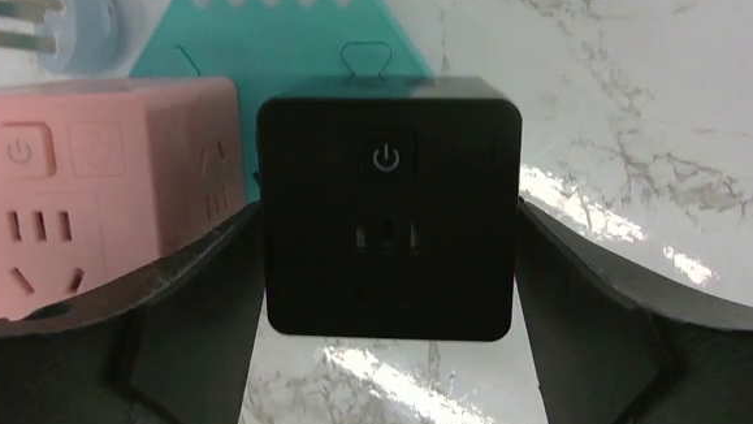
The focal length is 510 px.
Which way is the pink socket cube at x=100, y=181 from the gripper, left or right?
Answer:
Left.
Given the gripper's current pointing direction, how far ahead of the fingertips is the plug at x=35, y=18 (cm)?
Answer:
8 centimetres.
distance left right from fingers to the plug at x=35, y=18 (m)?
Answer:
Left by 0.13 metres.
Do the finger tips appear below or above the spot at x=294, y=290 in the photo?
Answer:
Above.
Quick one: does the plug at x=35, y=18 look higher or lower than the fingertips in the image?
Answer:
Higher.
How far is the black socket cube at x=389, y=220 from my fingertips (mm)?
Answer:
25 millimetres.
